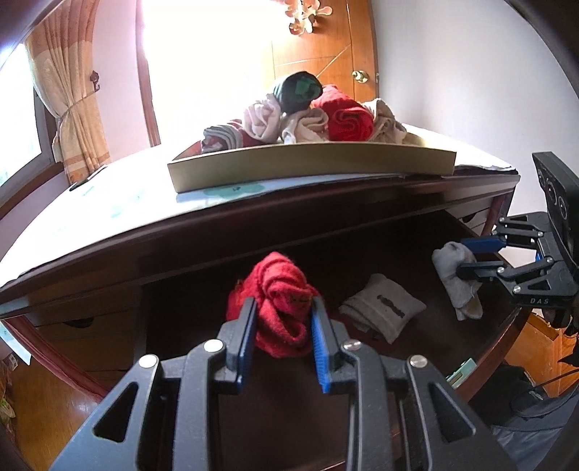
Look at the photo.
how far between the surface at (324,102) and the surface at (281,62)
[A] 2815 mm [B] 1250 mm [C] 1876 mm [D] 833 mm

B

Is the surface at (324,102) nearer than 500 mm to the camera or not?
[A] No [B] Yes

B

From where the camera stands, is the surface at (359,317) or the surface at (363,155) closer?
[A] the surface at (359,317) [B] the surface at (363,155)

B

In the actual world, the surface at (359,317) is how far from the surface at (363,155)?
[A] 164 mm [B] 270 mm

A

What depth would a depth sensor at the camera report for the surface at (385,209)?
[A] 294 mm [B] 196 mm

B

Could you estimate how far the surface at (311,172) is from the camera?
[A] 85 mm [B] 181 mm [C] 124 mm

B

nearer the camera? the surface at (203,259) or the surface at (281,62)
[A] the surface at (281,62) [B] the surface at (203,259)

B

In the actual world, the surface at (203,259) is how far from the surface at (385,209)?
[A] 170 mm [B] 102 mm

A

